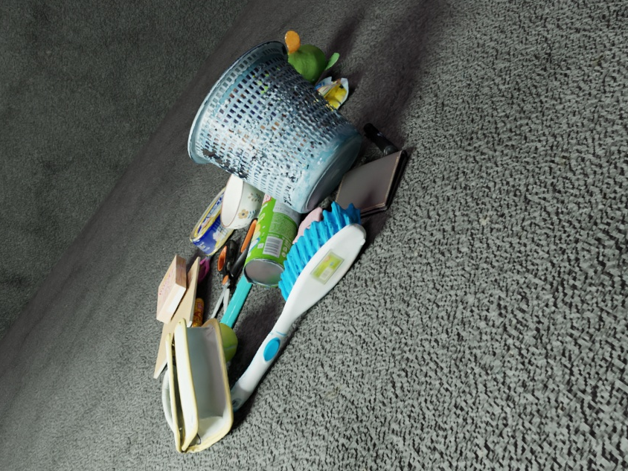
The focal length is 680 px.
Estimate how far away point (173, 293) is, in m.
1.353
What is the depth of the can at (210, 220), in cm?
137.2
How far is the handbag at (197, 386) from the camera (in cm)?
95.1
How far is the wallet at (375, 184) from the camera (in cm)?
96.8
